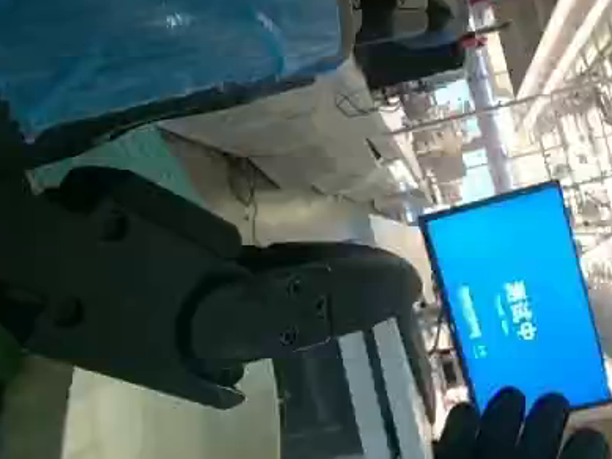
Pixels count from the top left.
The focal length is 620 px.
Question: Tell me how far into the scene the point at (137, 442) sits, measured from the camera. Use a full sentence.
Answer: The point at (137, 442) appears at a camera distance of 380 mm.

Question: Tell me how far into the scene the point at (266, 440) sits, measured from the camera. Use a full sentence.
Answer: The point at (266, 440) appears at a camera distance of 476 mm.

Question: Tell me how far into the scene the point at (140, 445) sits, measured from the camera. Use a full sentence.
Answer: The point at (140, 445) appears at a camera distance of 383 mm.

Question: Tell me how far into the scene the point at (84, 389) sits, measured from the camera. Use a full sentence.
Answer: The point at (84, 389) appears at a camera distance of 340 mm.

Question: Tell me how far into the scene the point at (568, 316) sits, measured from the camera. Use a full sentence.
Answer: The point at (568, 316) appears at a camera distance of 1343 mm.

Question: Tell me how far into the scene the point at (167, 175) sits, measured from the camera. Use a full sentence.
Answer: The point at (167, 175) appears at a camera distance of 543 mm.

